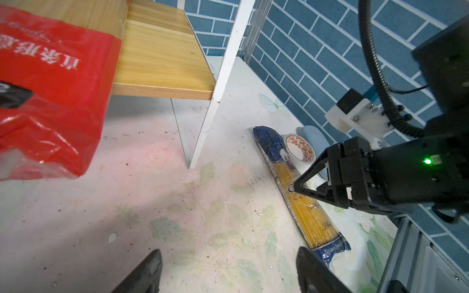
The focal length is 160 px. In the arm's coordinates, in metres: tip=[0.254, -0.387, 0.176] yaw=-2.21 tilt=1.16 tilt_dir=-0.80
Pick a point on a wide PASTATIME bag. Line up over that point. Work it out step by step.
Wide PASTATIME bag: at (61, 38)
Where the gripper would land: (185, 274)
Offset right in the image ≈ -0.130 m
Offset up in the image ≈ 0.111 m
Image right, in the arm's axes = (cos(yaw), sin(yaw)) = (cos(-2.21), sin(-2.21)) = (-0.597, -0.803)
Image up, in the arm's axes = (-sin(yaw), cos(yaw)) = (0.803, -0.597)
Move = offset right × image right + offset up × image up = -0.130 × (-0.597, -0.803) + 0.111 × (0.803, -0.597) = (0.167, 0.038) m
Goal = tip + move = (0.254, -0.387) + (0.167, 0.038) = (0.421, -0.349) m
Length of the move = √(0.167² + 0.038²) = 0.171 m
Lined up to begin with (within 0.02 m)? 0.171 ≥ 0.02, so no
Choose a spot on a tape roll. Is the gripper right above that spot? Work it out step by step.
Tape roll: at (300, 150)
Where the gripper would land: (185, 274)
Offset right in the image ≈ 0.252 m
Offset up in the image ≈ 0.257 m
Image right, in the arm's axes = (cos(yaw), sin(yaw)) = (cos(-2.21), sin(-2.21)) = (-0.597, -0.803)
Image up, in the arm's axes = (-sin(yaw), cos(yaw)) = (0.803, -0.597)
Move = offset right × image right + offset up × image up = 0.252 × (-0.597, -0.803) + 0.257 × (0.803, -0.597) = (0.056, -0.356) m
Goal = tip + move = (0.254, -0.387) + (0.056, -0.356) = (0.310, -0.743) m
Length of the move = √(0.056² + (-0.356)²) = 0.360 m
Lined up (within 0.02 m)? 0.360 ≥ 0.02, so no
